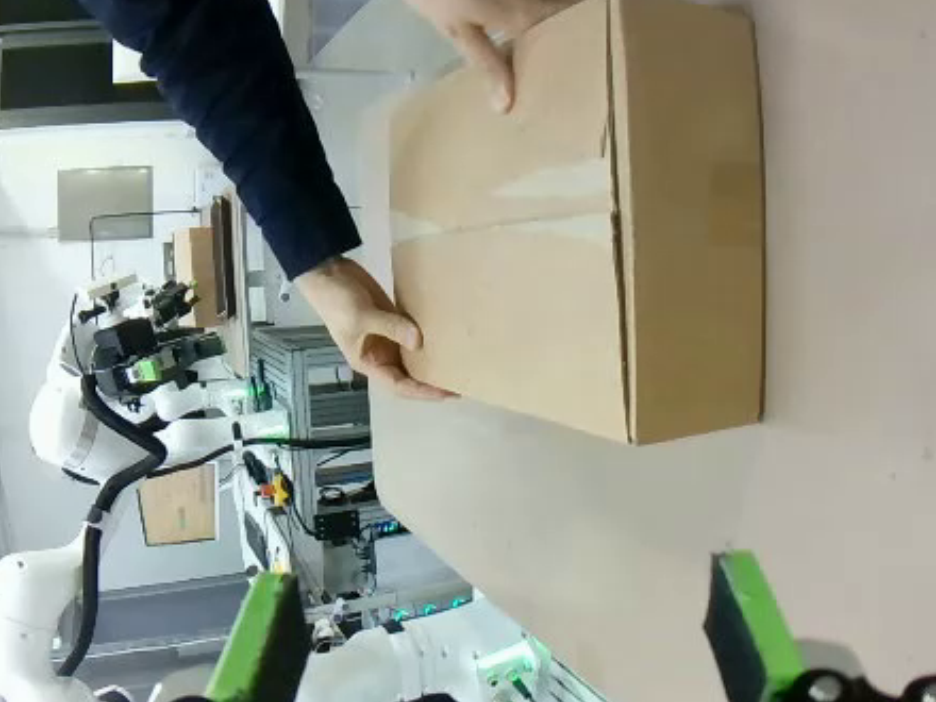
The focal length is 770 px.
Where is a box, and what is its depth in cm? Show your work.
Position in the image: (575, 239)
Edge pixels: (577, 5), (577, 428)
Apparent size = 428 - 5 = 423 px
Actual size: about 23.5 cm
Distance from the camera = focal length * actual size / apparent size = 770 * 23.5 / 423 = 42.8 cm
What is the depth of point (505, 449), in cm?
76.1
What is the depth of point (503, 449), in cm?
76.7
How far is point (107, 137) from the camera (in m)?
5.06
